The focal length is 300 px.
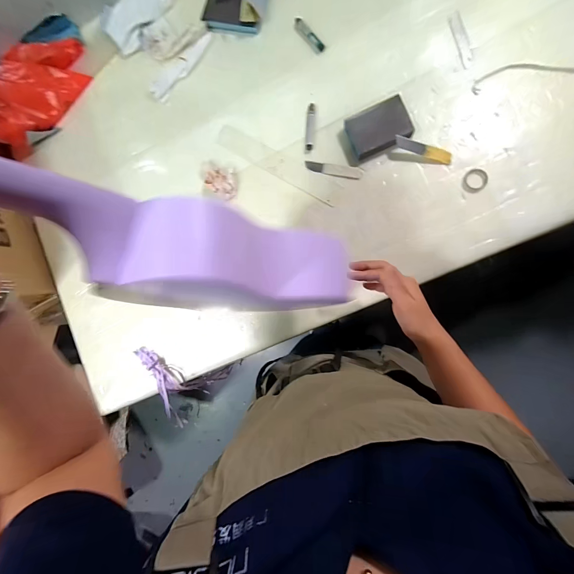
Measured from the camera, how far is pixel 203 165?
1.854ft

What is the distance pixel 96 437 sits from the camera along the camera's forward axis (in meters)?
0.259

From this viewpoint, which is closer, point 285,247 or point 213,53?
point 285,247

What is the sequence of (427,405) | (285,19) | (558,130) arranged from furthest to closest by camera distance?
(285,19) → (558,130) → (427,405)

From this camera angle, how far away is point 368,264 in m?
0.431

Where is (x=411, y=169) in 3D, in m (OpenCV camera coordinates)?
(0.219, -0.206, 0.519)

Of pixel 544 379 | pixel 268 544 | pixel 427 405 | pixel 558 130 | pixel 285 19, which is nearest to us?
pixel 268 544

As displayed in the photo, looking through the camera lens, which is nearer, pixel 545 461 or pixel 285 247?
pixel 545 461

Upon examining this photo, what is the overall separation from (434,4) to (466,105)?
18.6 centimetres

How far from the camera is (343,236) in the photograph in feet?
1.747

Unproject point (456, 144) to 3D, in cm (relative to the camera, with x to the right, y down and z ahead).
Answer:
(28.8, -24.3, 50.3)

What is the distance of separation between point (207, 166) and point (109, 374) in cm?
45.9

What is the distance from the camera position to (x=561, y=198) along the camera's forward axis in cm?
47.4

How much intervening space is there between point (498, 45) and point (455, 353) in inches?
20.80

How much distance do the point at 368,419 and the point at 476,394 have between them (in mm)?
220

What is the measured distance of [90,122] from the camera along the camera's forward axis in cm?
60.6

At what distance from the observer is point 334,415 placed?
0.237 metres

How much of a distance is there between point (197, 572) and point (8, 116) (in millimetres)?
825

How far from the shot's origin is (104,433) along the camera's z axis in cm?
26.6

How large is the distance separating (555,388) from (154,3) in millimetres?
1722

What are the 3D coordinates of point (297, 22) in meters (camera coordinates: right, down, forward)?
(0.019, -0.493, 0.551)

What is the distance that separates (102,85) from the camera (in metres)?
0.619

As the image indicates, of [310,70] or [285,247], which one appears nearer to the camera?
[285,247]
